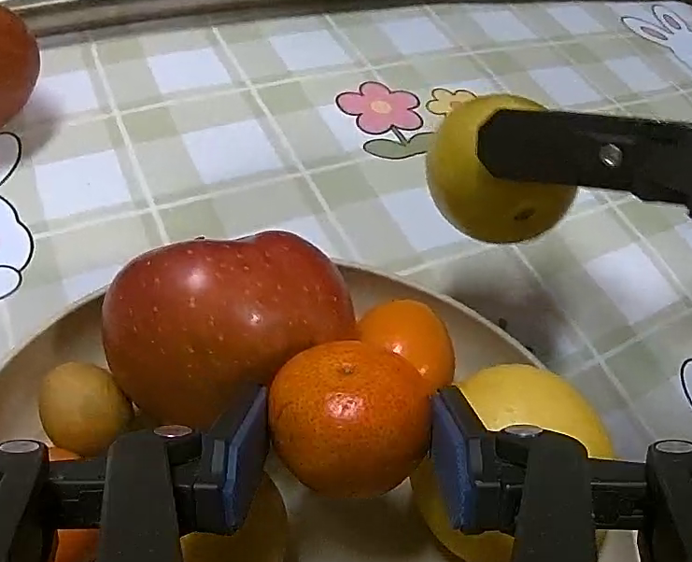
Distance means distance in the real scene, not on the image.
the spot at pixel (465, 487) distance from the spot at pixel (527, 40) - 0.35 m.
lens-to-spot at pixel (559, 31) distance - 0.41 m.
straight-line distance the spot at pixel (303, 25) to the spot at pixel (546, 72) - 0.14 m.
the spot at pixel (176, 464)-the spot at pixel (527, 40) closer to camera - The spot at pixel (176, 464).
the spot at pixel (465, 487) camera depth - 0.10 m.
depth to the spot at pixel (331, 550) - 0.19 m.
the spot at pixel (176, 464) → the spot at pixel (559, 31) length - 0.39 m.
